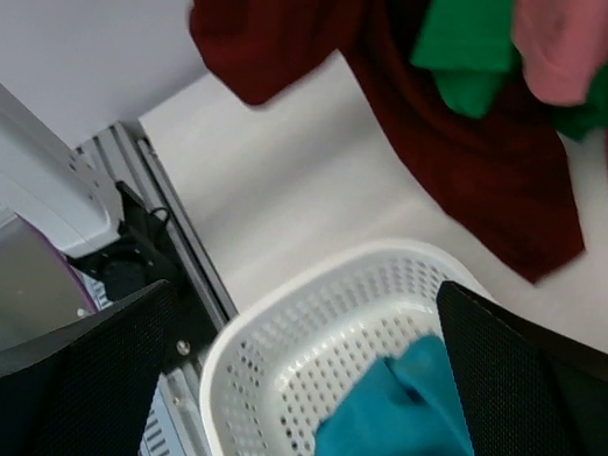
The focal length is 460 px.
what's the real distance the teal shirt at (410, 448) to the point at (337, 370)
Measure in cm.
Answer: 11.8 centimeters
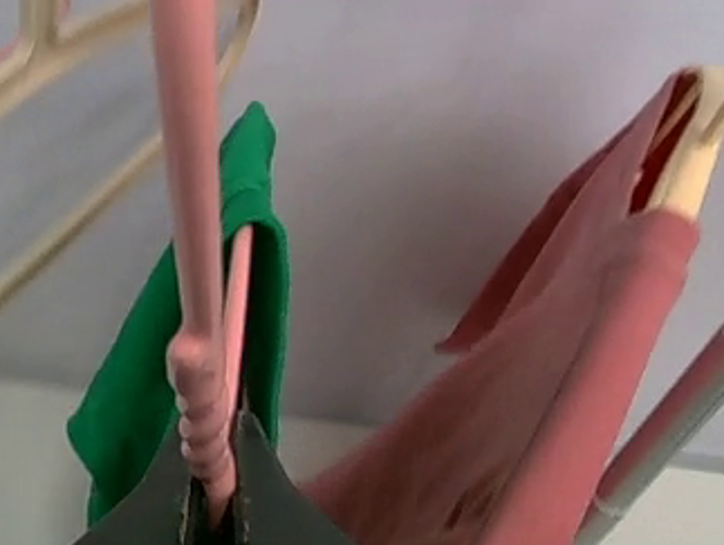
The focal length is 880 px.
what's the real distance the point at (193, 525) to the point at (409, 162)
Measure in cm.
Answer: 54.5 centimeters
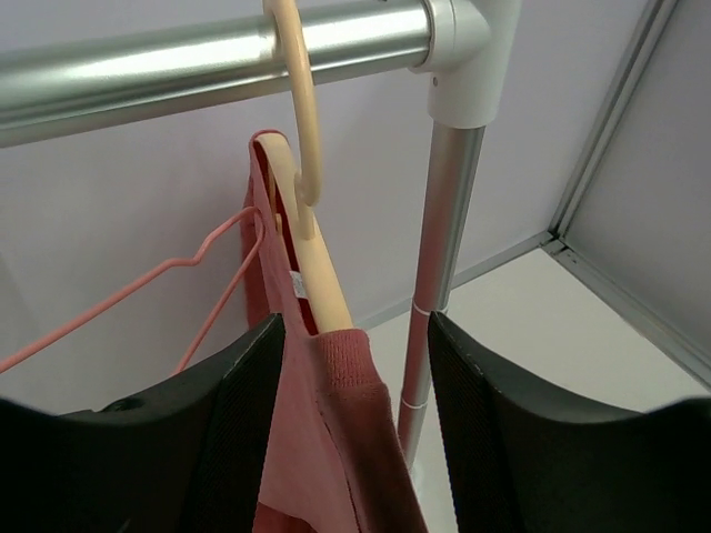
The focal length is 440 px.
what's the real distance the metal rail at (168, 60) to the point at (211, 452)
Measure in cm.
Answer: 9.3 centimeters
